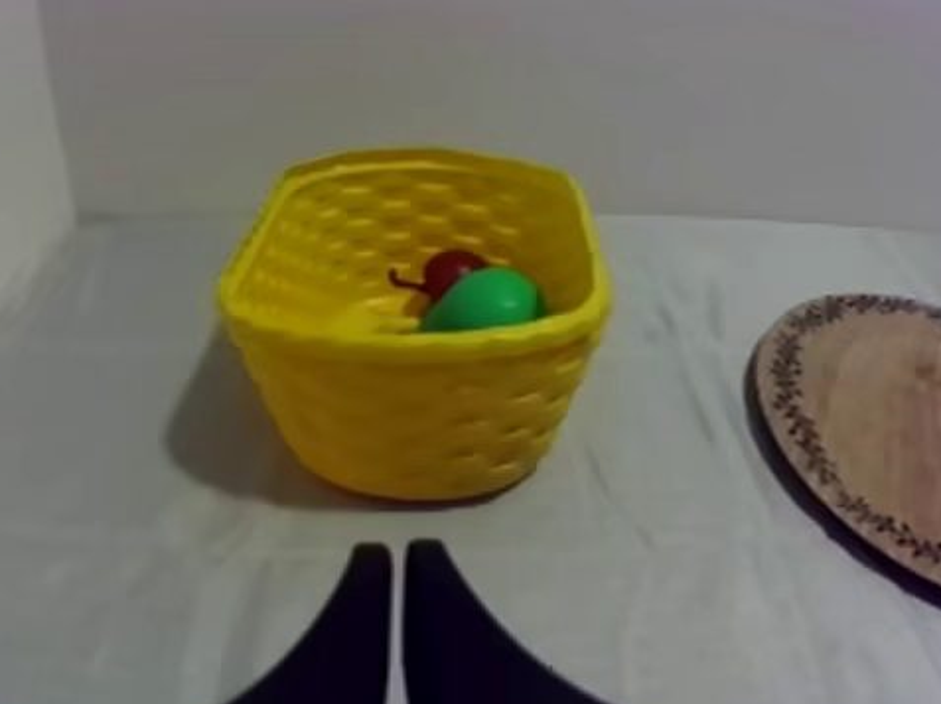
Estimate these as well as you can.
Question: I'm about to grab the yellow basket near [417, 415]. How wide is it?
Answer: 0.17 metres.

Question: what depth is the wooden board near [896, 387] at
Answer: 0.43 metres.

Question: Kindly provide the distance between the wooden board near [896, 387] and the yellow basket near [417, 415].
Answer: 0.35 metres.

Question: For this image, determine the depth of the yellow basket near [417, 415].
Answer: 0.34 metres.

